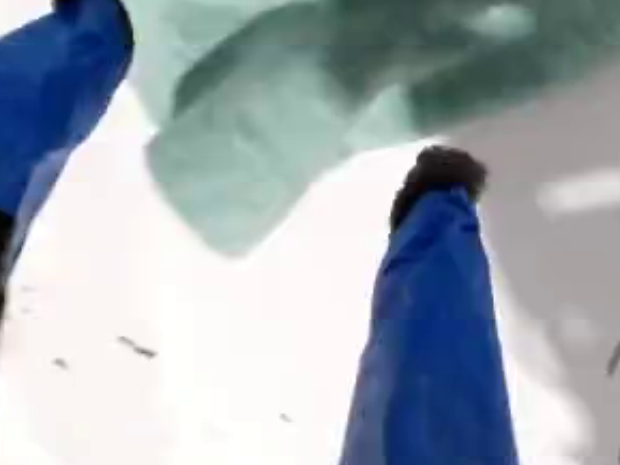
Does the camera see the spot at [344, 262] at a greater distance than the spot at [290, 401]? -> no
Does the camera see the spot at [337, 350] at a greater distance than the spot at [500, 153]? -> yes
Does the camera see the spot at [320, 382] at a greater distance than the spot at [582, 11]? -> yes
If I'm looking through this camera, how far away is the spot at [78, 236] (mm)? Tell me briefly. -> 244 millimetres from the camera.
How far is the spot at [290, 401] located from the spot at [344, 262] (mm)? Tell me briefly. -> 51 millimetres
